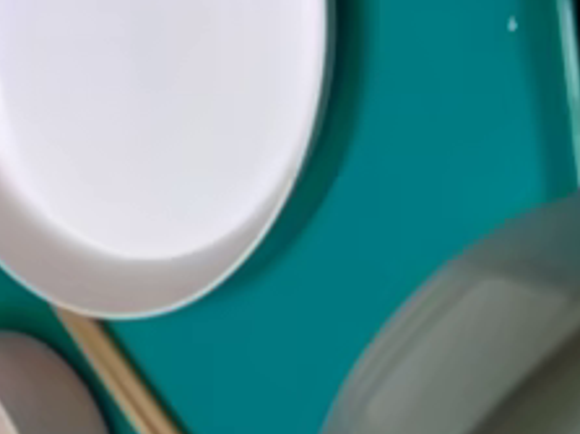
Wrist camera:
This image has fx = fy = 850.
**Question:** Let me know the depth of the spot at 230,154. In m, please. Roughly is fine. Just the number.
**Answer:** 0.26

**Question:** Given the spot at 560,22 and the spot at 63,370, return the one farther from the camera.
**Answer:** spot at 63,370

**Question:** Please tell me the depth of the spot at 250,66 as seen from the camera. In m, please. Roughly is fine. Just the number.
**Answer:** 0.25

